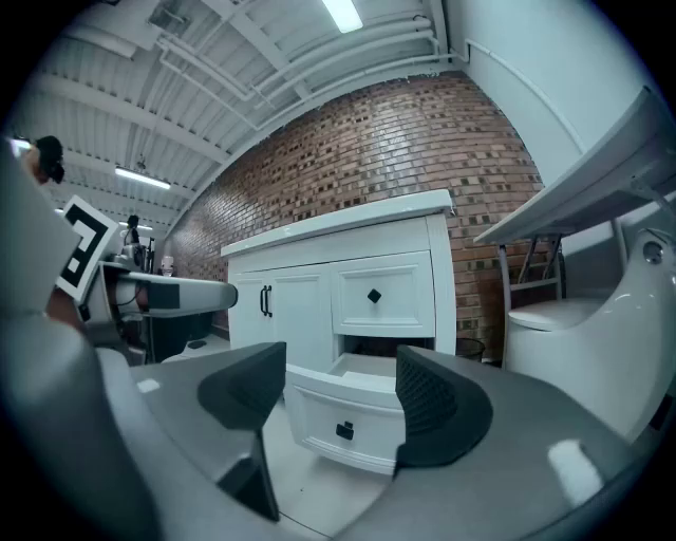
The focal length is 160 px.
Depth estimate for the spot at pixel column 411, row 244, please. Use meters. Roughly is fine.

0.38 m.

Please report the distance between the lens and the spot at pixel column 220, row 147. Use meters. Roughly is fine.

2.01 m.

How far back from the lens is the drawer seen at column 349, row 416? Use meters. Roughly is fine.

0.21 m.

